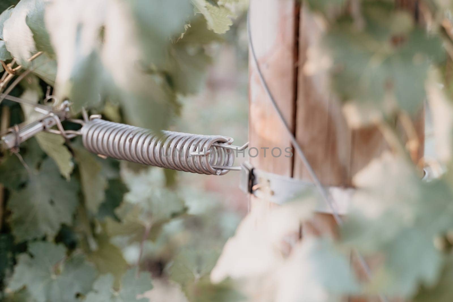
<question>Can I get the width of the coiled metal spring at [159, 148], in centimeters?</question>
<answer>About 2.8 cm</answer>
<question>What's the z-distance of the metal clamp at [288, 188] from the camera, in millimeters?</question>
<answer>About 418 mm</answer>
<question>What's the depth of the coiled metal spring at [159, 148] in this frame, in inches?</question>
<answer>About 19.3 in</answer>
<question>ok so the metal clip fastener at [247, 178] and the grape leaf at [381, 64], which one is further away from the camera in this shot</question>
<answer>The metal clip fastener</answer>
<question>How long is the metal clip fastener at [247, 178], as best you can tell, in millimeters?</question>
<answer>About 24 mm</answer>
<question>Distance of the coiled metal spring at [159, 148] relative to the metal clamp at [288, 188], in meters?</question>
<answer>About 0.123 m</answer>
